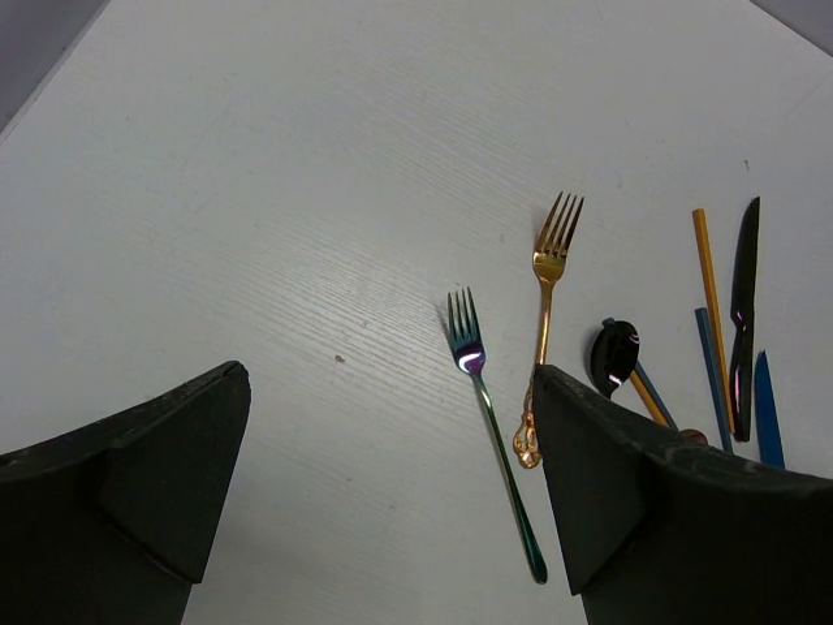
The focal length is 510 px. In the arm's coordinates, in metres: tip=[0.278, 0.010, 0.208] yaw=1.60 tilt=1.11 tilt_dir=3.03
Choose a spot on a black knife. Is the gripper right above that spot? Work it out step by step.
Black knife: at (747, 241)
Spot straight below the gripper: (318, 402)
Gap right in the picture ≈ 0.362 m
Gap up in the picture ≈ 0.140 m
Picture right, in the arm's axes = (cos(yaw), sin(yaw)) = (cos(1.60), sin(1.60)) = (-0.029, 1.000)
Picture up, in the arm's axes = (-sin(yaw), cos(yaw)) = (-1.000, -0.029)
Move = gap right × picture right + gap up × picture up = 0.362 × (-0.029, 1.000) + 0.140 × (-1.000, -0.029) = (-0.150, 0.358) m
New position = tip + move = (0.278, 0.010) + (-0.150, 0.358) = (0.128, 0.368) m
Length of the move = √((-0.150)² + 0.358²) = 0.388 m
Lined up (within 0.02 m)? 0.388 ≥ 0.02, so no
